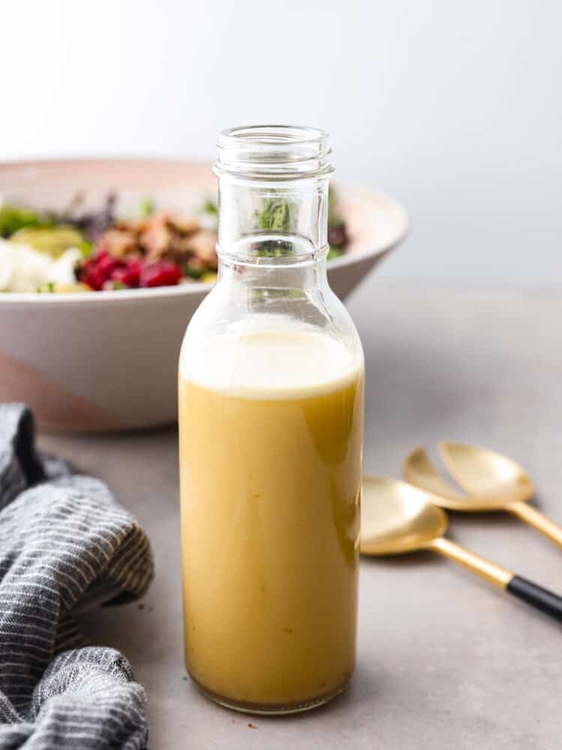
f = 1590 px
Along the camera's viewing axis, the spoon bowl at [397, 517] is 68 centimetres out.
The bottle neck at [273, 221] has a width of 4 centimetres.
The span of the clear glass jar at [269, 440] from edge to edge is 6 centimetres.
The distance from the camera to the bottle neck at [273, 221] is 53 centimetres.
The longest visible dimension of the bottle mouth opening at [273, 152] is 4 centimetres.
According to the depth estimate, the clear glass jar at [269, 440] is 53 centimetres from the camera.
